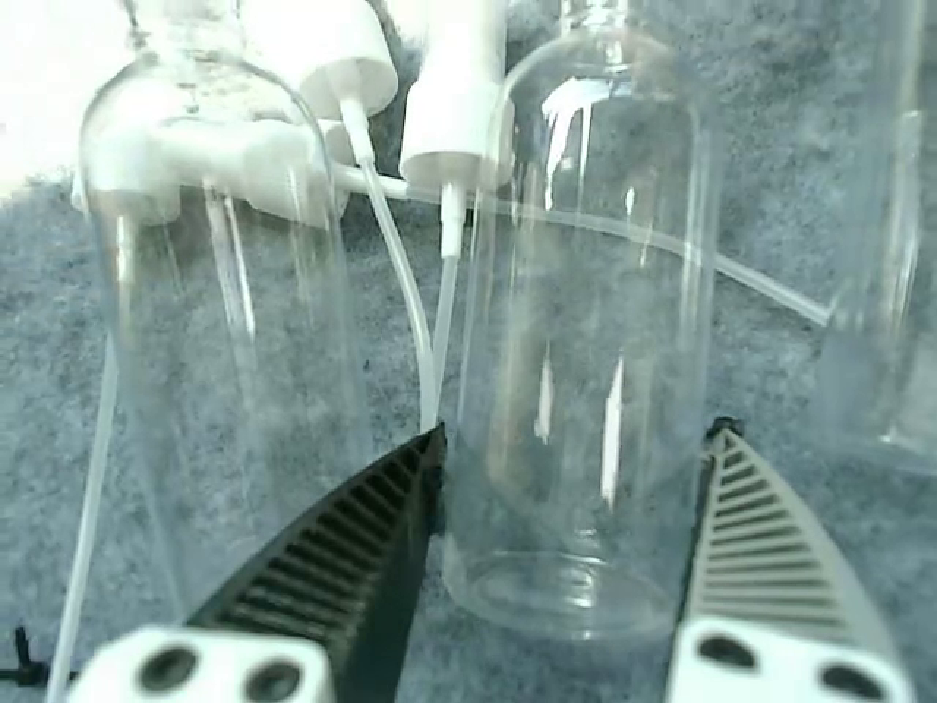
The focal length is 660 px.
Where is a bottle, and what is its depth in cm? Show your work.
Location: (571, 491)
Edges: (468, 307), (708, 332)
Size in the image = √((708 - 468)² + (332 - 307)²) = 241 px
True size ≈ 4.8 cm
Depth = focal length × true size / size in the image = 660 × 4.8 / 241 = 13.1 cm
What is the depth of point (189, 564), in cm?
15.6
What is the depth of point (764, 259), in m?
0.132
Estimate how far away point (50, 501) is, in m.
0.168
